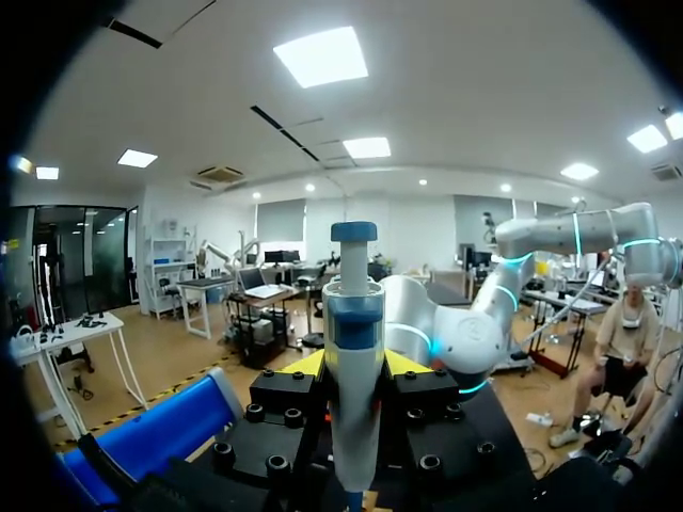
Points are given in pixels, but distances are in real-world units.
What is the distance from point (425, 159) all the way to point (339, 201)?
105.18 inches

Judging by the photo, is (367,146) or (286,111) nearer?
(286,111)

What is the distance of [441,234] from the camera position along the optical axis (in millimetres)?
4964

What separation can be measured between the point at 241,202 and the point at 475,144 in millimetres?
5505

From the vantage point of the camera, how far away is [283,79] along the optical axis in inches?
53.86

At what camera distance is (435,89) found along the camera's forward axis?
1469mm

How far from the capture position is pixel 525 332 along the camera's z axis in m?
2.58

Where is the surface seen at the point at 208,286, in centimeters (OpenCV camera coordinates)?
(-189.3, 26.0, 255.5)

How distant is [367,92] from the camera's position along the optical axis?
1.64m

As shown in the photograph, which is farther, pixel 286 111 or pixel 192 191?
pixel 192 191

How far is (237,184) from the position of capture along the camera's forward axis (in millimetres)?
4145

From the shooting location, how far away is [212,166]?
119.52 inches

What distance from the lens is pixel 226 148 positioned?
2.52 m

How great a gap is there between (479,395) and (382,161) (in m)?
3.65

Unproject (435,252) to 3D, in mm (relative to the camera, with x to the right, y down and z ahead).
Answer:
(1936, -334, 5008)

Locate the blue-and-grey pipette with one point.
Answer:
(352,321)

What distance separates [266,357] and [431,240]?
4.25 metres
